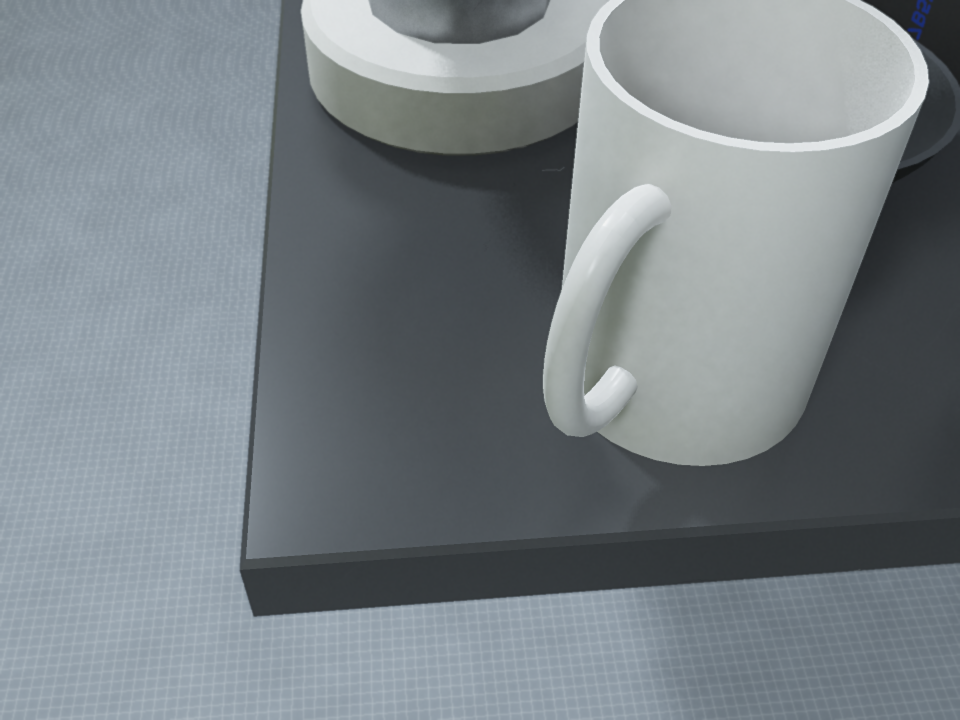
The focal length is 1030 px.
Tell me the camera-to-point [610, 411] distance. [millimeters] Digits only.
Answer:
280
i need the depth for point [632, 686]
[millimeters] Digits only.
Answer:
1000
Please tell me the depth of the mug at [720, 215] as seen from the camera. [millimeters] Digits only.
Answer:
236
